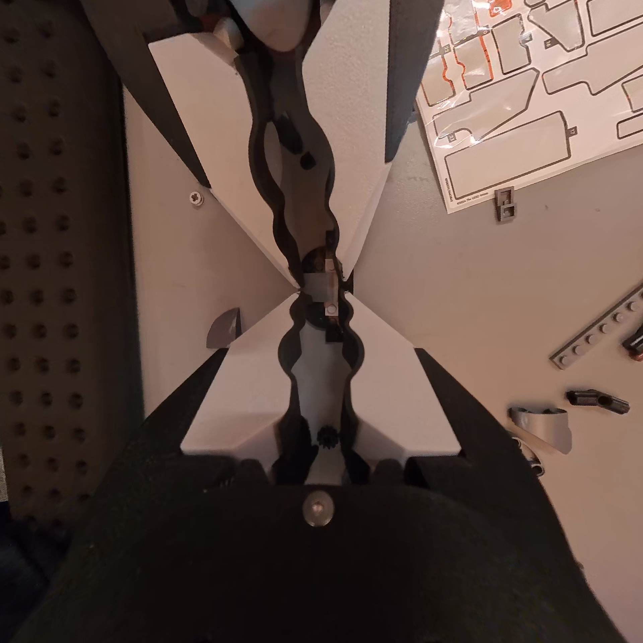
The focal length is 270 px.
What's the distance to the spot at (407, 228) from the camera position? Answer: 0.152 metres
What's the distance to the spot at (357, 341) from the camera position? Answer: 0.098 metres
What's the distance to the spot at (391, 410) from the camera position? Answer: 0.072 metres
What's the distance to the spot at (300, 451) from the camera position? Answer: 0.169 metres
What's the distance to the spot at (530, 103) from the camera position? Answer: 0.137 metres
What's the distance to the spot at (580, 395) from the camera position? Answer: 0.138 metres
